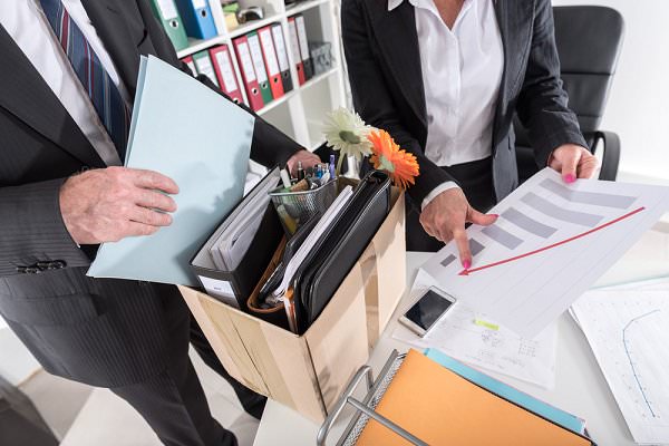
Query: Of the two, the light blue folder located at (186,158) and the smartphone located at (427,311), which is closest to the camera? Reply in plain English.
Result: Going with the light blue folder.
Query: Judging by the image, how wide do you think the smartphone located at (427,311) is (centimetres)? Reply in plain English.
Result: It measures about 5.3 cm.
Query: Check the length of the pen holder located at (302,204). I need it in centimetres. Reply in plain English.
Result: Probably 9.8 cm.
